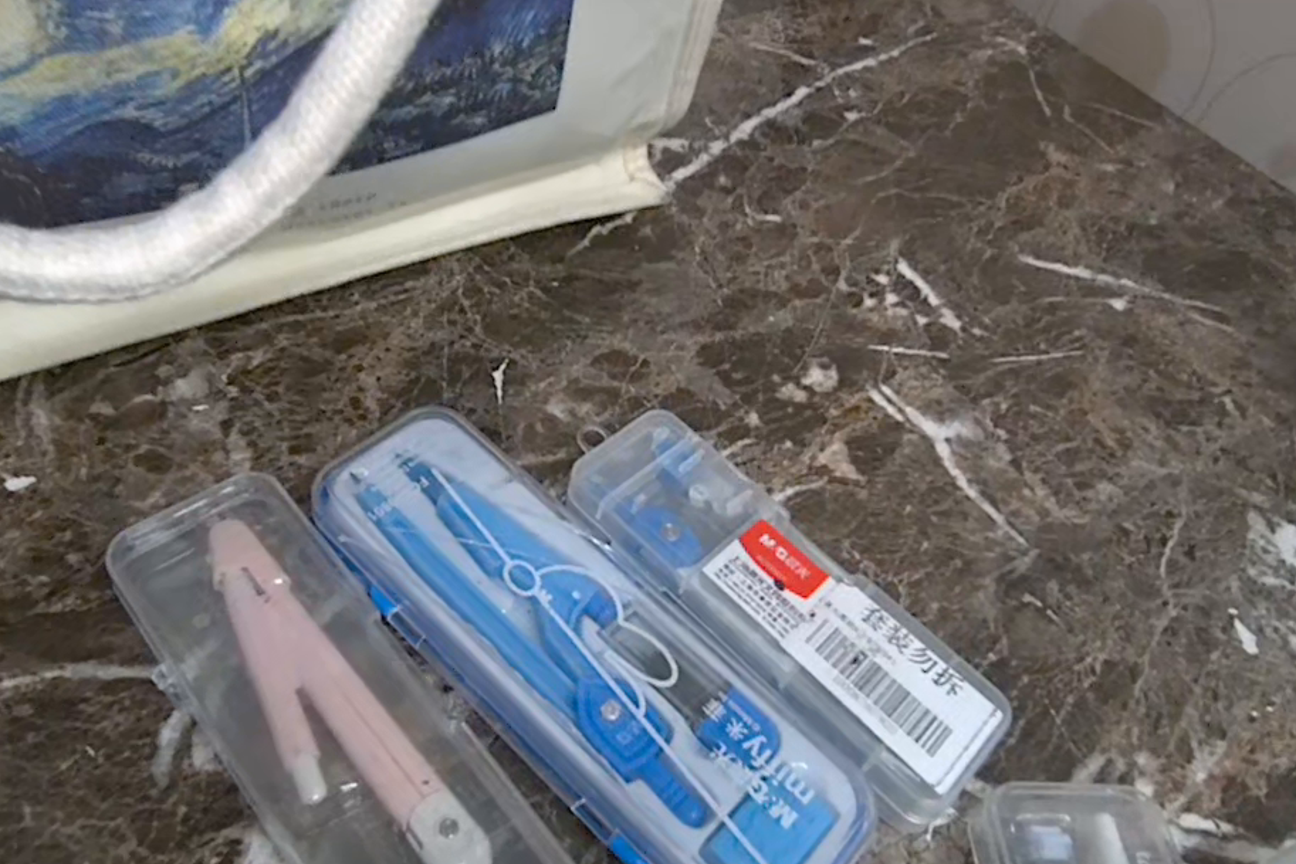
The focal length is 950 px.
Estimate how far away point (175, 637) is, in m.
0.218
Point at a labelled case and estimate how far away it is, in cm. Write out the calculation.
Location: (692, 522)
Endpoints: (589, 451), (970, 777)
Apparent span = sqrt((970 - 589)^2 + (777 - 451)^2) = 501 px
Physical span: about 12.4 cm
Depth = focal length * physical span / apparent span = 950 * 12.4 / 501 = 23.5 cm
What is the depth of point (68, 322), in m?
0.265
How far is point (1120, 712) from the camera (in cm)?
26.3
